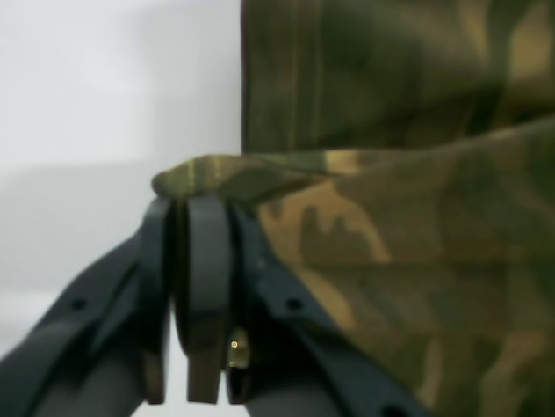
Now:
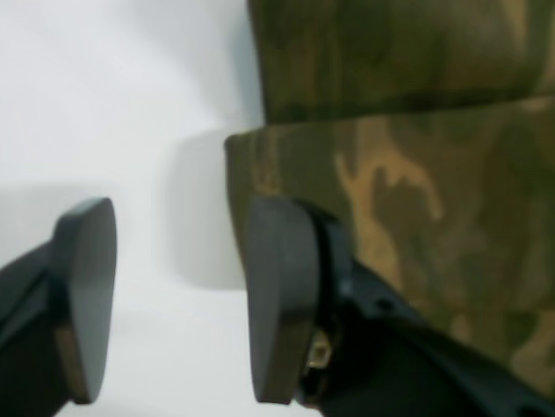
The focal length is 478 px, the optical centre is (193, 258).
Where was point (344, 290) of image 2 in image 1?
on the gripper
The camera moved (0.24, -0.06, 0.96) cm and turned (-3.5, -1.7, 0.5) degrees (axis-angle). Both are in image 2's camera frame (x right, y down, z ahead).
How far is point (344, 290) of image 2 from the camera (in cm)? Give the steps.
In image 1: it moves with the camera, so can't triangulate
Estimated depth ≈ 8.4 cm
